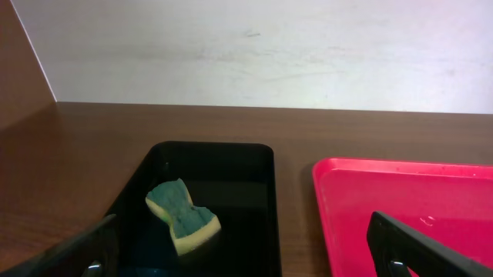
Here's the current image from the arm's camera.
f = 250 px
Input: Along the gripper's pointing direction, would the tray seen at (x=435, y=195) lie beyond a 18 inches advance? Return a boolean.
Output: False
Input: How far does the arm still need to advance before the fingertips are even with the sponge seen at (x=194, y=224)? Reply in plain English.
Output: The approach depth from the fingertips to the sponge seen at (x=194, y=224) is about 5.2 inches.
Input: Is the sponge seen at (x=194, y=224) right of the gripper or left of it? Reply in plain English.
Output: In the photo, the sponge seen at (x=194, y=224) is found to the left of the gripper.
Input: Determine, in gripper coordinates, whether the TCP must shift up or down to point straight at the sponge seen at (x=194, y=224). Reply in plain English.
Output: In the gripper's frame, the vertical direction toward the sponge seen at (x=194, y=224) is down.
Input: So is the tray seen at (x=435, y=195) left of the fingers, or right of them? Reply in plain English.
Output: Horizontally, the tray seen at (x=435, y=195) is offset from the gripper to the right.
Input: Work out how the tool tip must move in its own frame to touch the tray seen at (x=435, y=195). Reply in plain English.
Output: The fingertips will meet the tray seen at (x=435, y=195) after a gripper-frame move of 10.6 inches right, 6.1 inches down and 8.3 inches forward.
